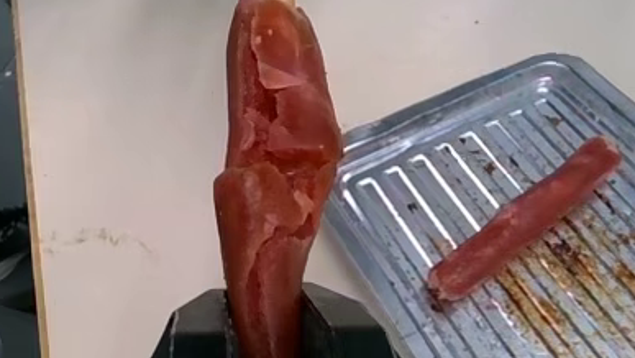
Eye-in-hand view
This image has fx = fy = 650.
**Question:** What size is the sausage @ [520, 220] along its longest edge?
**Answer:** roughly 90 mm

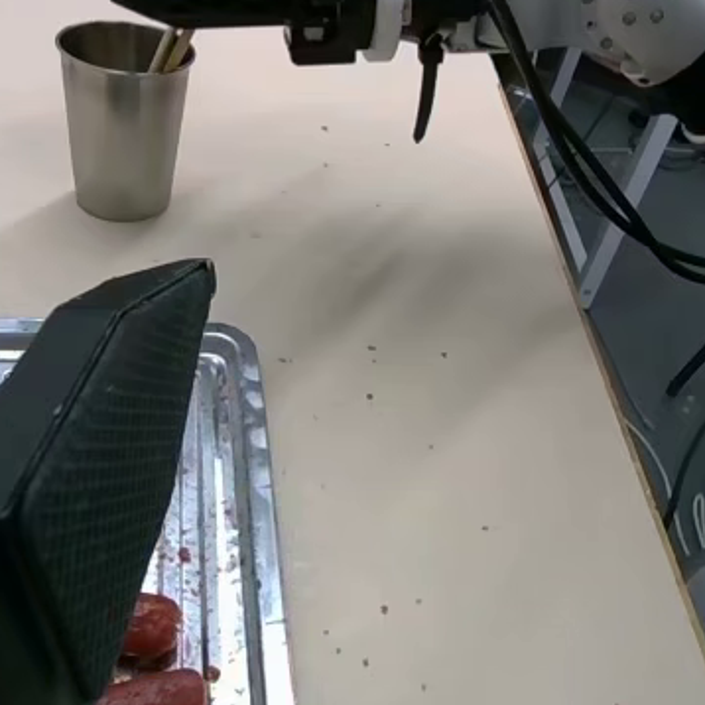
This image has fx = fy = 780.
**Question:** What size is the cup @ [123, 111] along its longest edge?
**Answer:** roughly 102 mm

